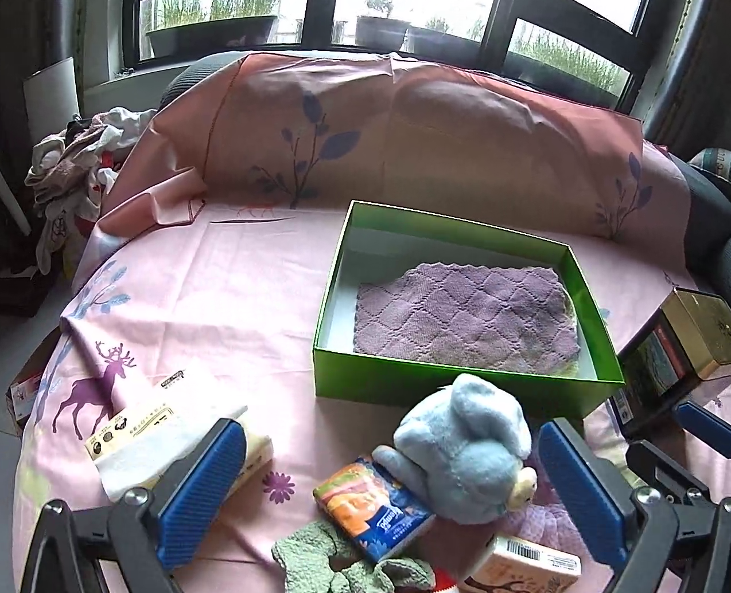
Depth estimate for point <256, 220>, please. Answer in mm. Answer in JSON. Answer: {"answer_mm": 451}
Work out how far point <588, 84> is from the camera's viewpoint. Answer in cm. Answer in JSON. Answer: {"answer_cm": 103.8}
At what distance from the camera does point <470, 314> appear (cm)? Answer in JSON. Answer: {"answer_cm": 33.7}
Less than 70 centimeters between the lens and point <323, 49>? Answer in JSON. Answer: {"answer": false}
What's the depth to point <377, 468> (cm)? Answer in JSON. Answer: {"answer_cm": 23.0}
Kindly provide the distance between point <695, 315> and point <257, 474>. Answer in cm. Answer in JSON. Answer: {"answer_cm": 40.6}
